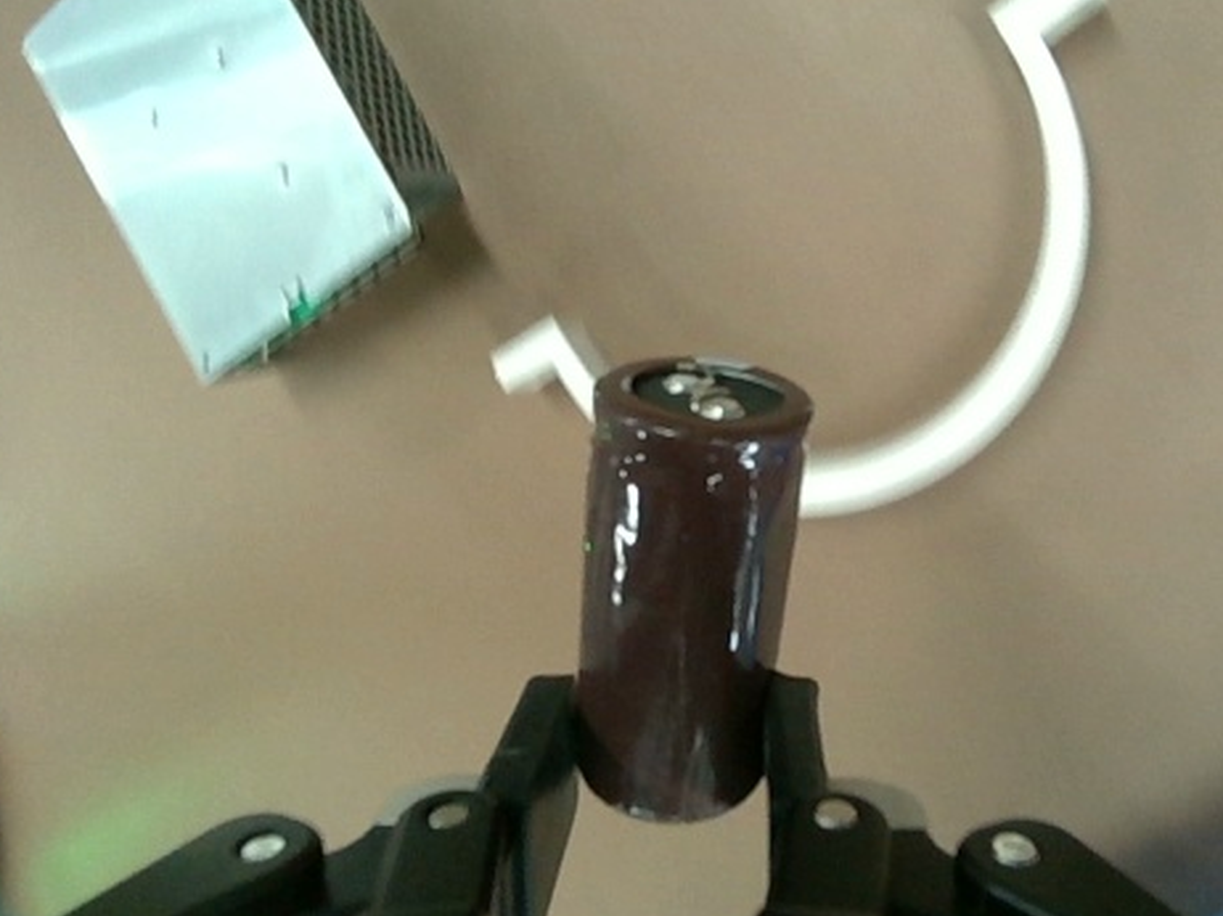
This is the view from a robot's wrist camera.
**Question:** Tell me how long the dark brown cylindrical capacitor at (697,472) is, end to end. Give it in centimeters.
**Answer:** 6.6 centimeters

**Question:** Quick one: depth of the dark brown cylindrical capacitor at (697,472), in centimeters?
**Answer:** 13.8 centimeters

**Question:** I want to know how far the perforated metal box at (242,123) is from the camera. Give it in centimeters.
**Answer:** 30.8 centimeters

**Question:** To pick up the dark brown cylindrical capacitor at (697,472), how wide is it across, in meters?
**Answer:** 0.029 meters

